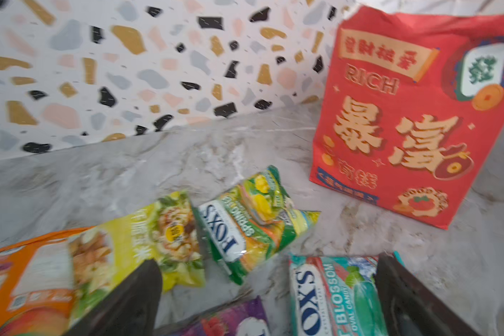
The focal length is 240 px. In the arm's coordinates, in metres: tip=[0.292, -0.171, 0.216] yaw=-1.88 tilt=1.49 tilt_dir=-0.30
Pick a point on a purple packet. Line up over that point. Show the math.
Purple packet: at (228, 321)
Spot straight below the gripper: below the image
Error right in the image ≈ -0.039 m
Error up in the image ≈ 0.062 m
Image right, in the arm's axes = (cos(yaw), sin(yaw)) = (cos(-1.88), sin(-1.88)) = (-0.304, -0.953)
Image up, in the arm's axes = (-sin(yaw), cos(yaw)) = (0.953, -0.304)
Move = error right * image right + error up * image up = -0.039 * (-0.304, -0.953) + 0.062 * (0.953, -0.304) = (0.071, 0.018) m
New position = tip + move = (0.292, -0.171) + (0.071, 0.018) = (0.363, -0.153) m
Distance to move = sqrt(0.071^2 + 0.018^2) = 0.073 m
Lined up before the move (within 0.02 m)? 0.073 >= 0.02, so no
